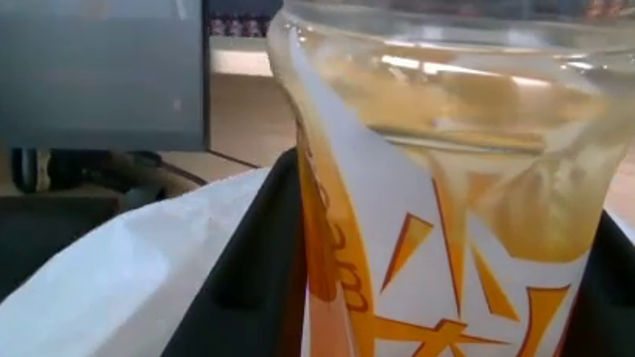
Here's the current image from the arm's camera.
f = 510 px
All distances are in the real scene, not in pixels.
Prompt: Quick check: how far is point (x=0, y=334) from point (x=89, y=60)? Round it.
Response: 30 centimeters

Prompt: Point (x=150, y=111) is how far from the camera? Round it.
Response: 39 centimeters

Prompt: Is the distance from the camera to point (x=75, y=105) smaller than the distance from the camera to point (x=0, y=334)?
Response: no

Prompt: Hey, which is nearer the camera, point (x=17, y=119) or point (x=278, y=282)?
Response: point (x=278, y=282)

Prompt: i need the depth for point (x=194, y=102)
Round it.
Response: 39 centimeters

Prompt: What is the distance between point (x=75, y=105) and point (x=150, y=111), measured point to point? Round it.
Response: 6 centimeters

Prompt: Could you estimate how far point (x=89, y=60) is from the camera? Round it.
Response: 39 centimeters

